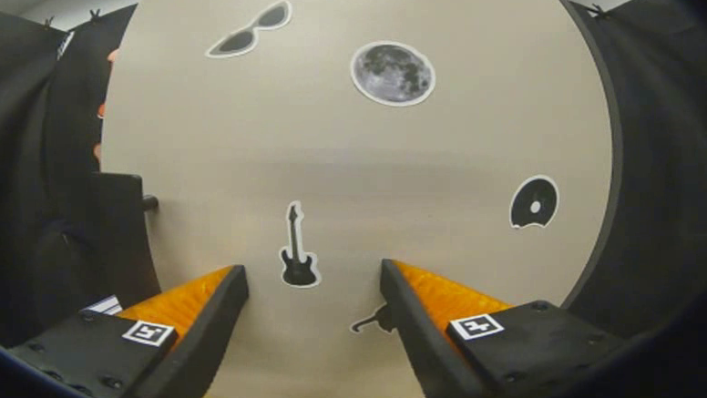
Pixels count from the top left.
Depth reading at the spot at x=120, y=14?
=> 66.6 cm
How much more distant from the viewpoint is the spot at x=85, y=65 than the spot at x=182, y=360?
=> 59.9 cm
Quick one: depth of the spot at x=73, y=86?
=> 66.6 cm
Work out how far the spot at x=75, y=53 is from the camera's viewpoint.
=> 65.5 cm
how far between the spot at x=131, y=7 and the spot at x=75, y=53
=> 33.5 cm
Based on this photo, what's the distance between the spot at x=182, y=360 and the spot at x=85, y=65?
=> 128.5 cm
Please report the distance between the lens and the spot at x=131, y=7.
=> 66.8 cm
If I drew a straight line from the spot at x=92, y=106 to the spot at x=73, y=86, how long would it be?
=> 19.1 cm
